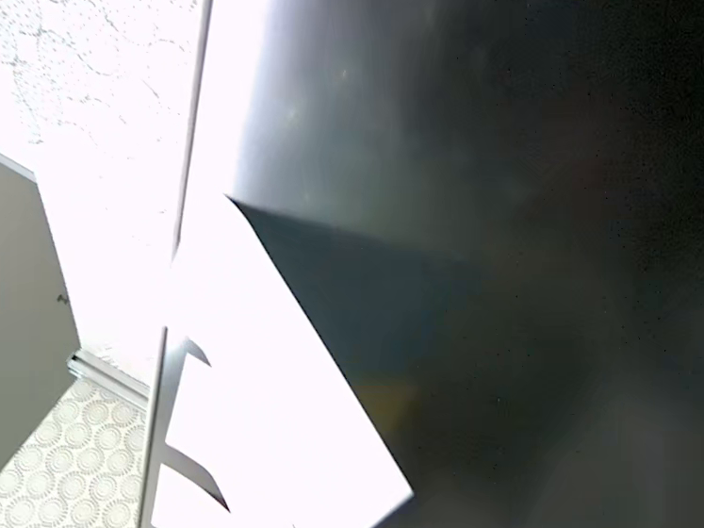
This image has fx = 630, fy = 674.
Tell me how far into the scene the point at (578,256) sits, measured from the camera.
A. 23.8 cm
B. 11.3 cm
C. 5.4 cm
B.
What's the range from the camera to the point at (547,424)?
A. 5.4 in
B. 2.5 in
A.
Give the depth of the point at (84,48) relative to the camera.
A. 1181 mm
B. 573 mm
B.
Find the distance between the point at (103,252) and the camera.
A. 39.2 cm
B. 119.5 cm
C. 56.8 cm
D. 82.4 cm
D.
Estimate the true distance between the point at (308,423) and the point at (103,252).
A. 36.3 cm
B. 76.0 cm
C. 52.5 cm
B.
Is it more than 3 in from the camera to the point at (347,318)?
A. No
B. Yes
B.
